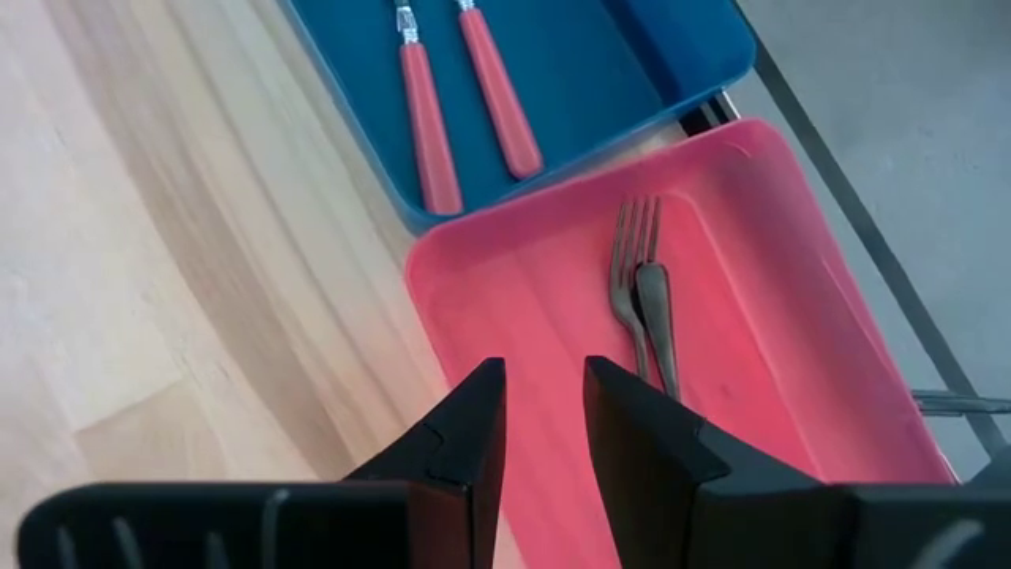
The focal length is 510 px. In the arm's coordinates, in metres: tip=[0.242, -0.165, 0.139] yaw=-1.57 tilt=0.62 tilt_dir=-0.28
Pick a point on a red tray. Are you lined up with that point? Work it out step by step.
Red tray: at (759, 364)
Where the gripper would land if it went straight down: (463, 396)
Offset right in the picture ≈ 0.164 m
Offset up in the picture ≈ 0.019 m
Picture right, in the arm's axes = (cos(yaw), sin(yaw)) = (cos(-1.57), sin(-1.57)) = (0.001, -1.000)
Picture up, in the arm's axes = (-sin(yaw), cos(yaw)) = (1.000, 0.001)
Move = offset right · picture right + offset up · picture up = 0.164 · (0.001, -1.000) + 0.019 · (1.000, 0.001) = (0.019, -0.164) m
Goal = tip + move = (0.242, -0.165) + (0.019, -0.164) = (0.261, -0.329) m
Length of the move = √(0.019² + (-0.164)²) = 0.165 m
Lined up (within 0.02 m)? 0.165 ≥ 0.02, so no
